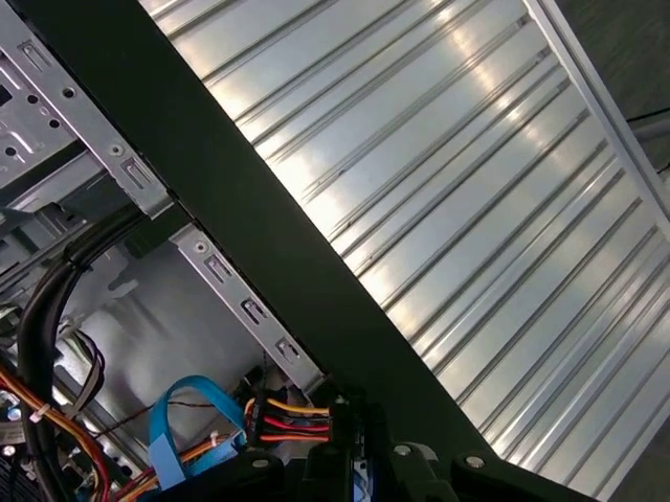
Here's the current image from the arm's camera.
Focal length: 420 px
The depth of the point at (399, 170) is 38.1 cm.
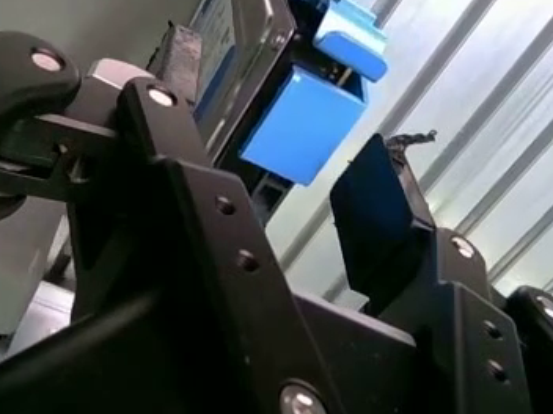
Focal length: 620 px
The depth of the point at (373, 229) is 13.6 cm.
